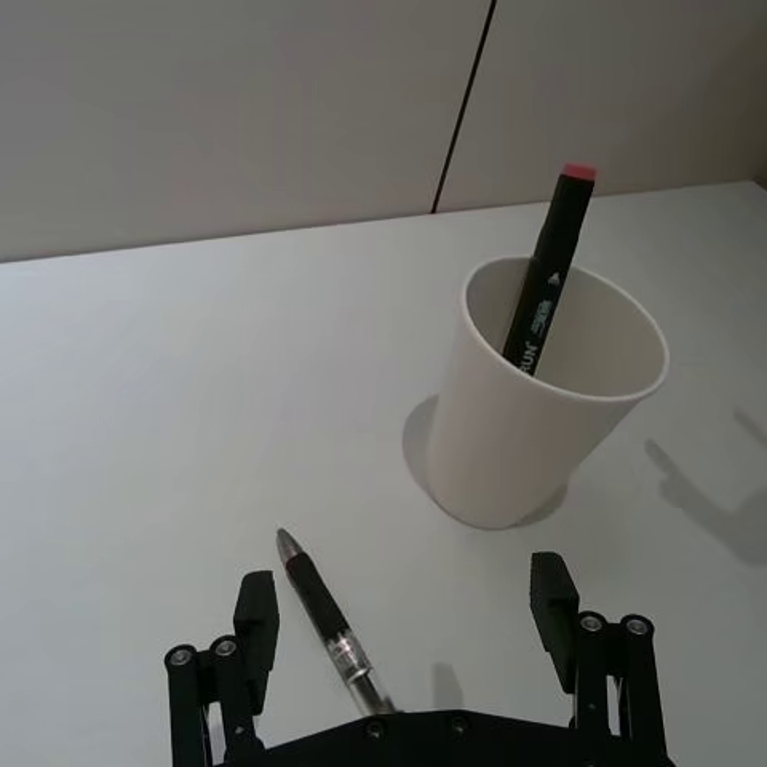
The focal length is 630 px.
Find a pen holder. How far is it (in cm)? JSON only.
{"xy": [504, 449], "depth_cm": 25.5}
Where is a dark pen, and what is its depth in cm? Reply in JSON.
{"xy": [329, 620], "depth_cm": 24.9}
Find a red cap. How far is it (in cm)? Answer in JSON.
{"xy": [579, 171], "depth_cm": 25.3}
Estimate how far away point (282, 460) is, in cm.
30.7
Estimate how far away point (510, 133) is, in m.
0.486
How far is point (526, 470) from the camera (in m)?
0.262
